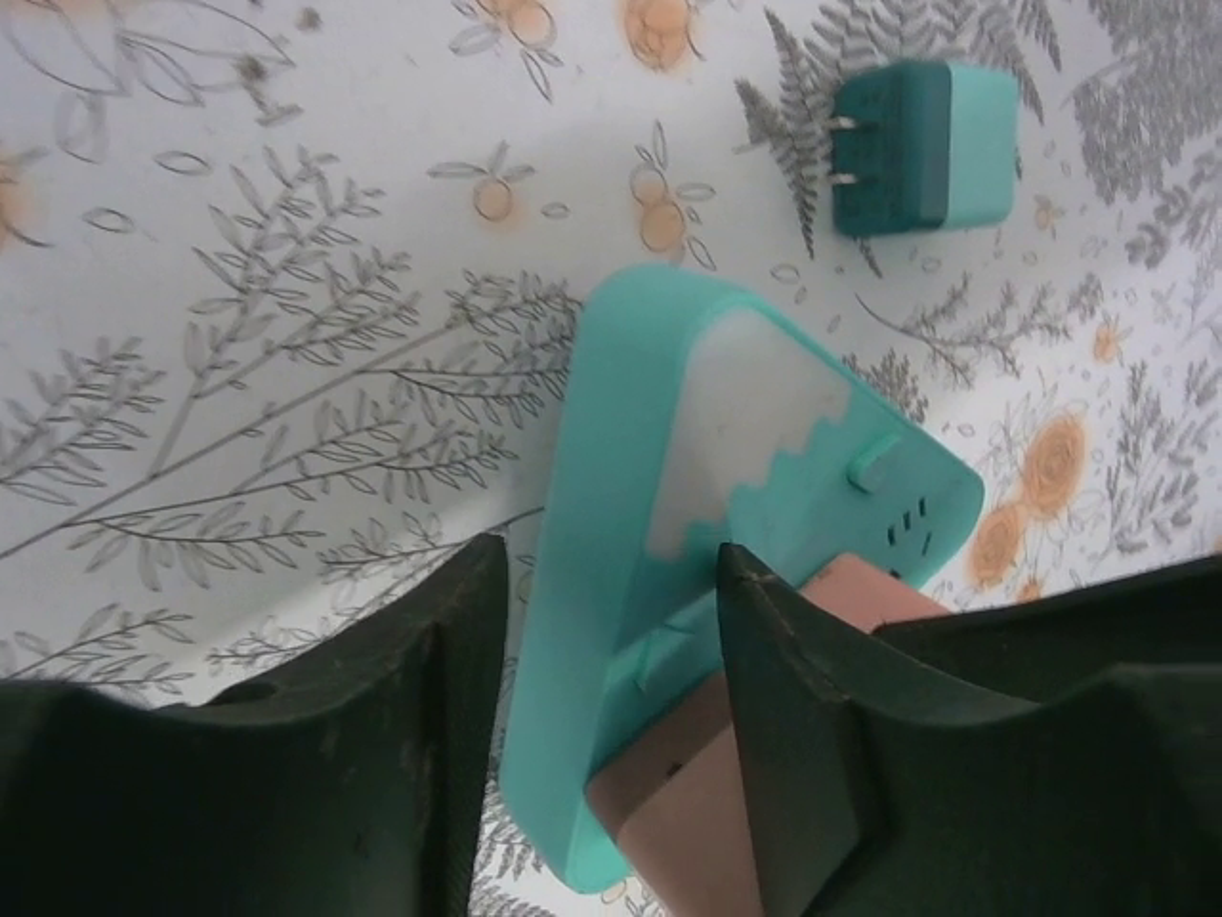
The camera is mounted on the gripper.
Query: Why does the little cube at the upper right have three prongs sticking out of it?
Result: It shows two prongs, not three.
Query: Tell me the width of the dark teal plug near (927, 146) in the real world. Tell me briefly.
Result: Maybe 5.0 centimeters.
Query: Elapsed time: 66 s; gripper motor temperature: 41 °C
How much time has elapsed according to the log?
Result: The log says 66 seconds have elapsed.
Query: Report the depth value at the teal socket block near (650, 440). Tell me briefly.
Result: Close to 13.4 centimeters.
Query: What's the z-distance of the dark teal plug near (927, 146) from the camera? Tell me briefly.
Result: It's 18.1 centimeters away.
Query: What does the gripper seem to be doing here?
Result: Handling a pinkish-brown block at a teal object
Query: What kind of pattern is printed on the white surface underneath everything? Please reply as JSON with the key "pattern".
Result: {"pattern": "grey leafy sprigs and ferns with small orange circles"}
